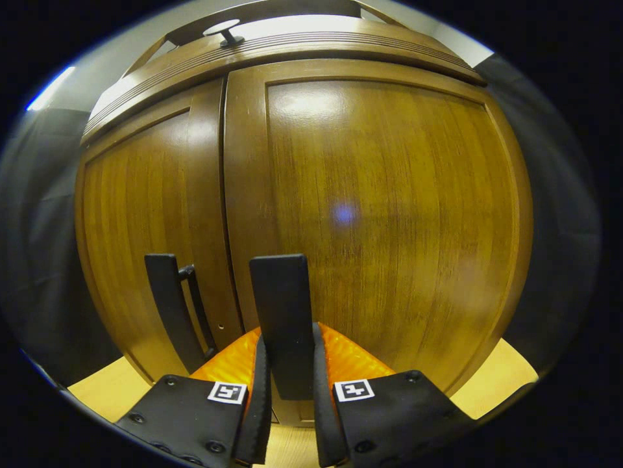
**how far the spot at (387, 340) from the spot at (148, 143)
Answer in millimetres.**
around 308 millimetres

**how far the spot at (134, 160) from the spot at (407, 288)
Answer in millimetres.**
around 284 millimetres

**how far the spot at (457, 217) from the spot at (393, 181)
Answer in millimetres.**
around 67 millimetres

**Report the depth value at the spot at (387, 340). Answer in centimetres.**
around 15.9 centimetres

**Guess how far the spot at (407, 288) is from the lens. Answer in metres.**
around 0.151 metres

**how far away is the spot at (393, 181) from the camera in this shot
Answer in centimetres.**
around 14.0 centimetres

